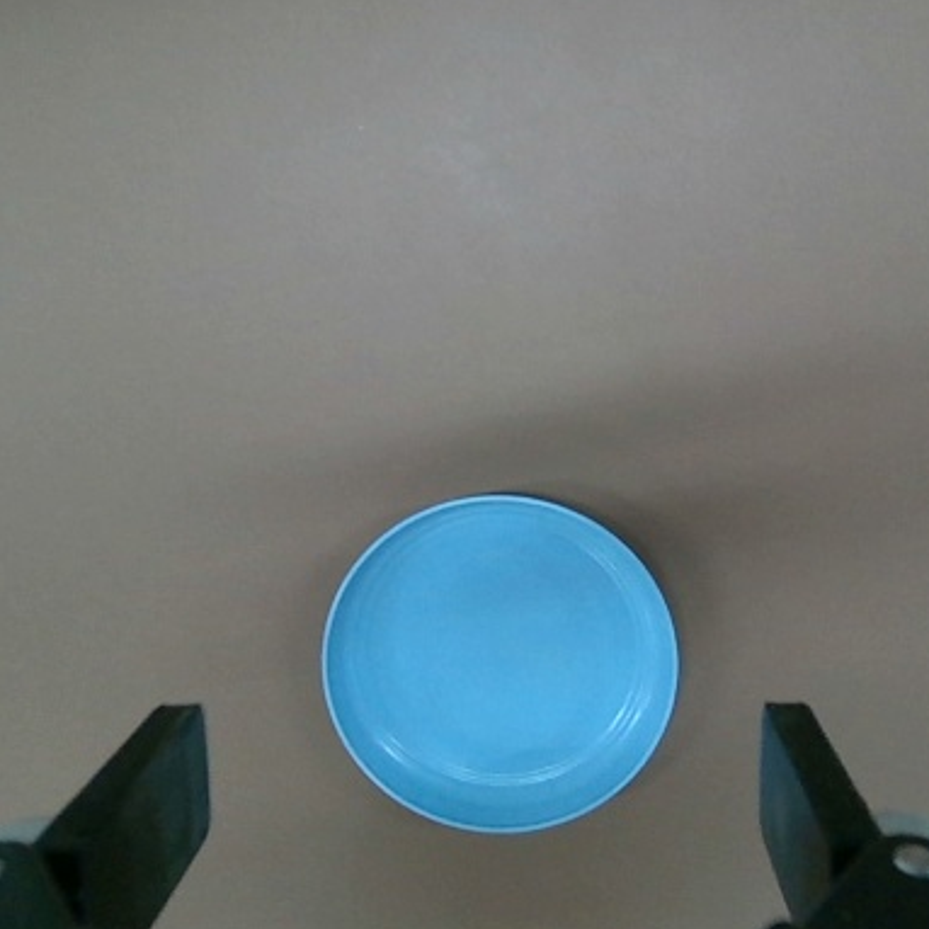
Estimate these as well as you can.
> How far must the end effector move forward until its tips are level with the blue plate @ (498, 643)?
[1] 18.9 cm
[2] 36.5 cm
[2] 36.5 cm
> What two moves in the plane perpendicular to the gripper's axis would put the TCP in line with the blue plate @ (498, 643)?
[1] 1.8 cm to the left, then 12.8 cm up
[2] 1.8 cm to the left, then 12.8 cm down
[2] 1.8 cm to the left, then 12.8 cm down
